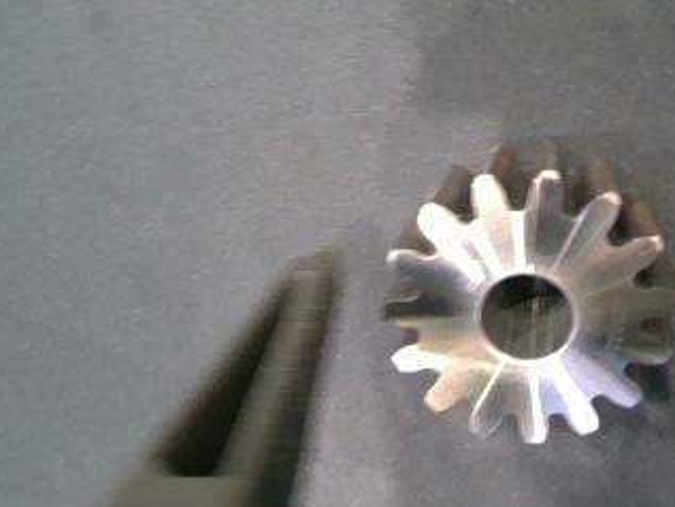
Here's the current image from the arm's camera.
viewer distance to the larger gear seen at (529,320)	10.9 centimeters
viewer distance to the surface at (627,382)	10.5 centimeters
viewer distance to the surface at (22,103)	16.8 centimeters
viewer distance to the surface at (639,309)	10.1 centimeters
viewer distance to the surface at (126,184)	16.7 centimeters
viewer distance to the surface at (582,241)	10.1 centimeters
